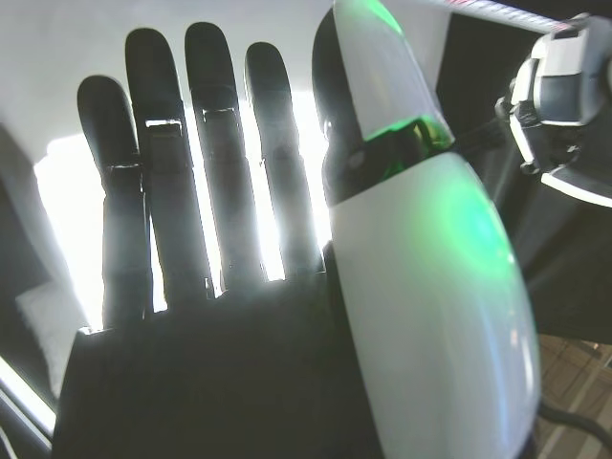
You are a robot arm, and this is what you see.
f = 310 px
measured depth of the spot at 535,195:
683 millimetres
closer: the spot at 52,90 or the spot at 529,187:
the spot at 52,90
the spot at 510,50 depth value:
545 millimetres
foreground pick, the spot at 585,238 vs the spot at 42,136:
the spot at 42,136
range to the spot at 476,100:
618 millimetres
